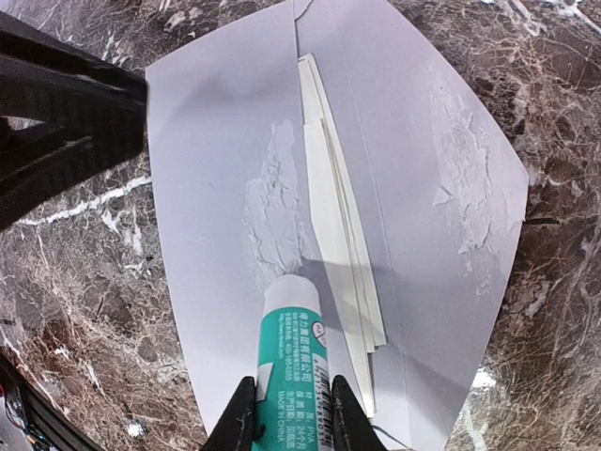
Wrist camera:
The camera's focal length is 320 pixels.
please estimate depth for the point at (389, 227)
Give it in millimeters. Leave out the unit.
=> 120
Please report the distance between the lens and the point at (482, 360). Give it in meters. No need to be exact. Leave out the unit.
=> 0.11
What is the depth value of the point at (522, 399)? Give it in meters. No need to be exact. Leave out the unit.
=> 0.10
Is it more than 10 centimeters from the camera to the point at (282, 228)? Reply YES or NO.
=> YES
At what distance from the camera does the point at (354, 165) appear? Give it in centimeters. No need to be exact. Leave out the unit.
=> 12
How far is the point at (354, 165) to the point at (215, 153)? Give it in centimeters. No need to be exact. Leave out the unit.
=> 7
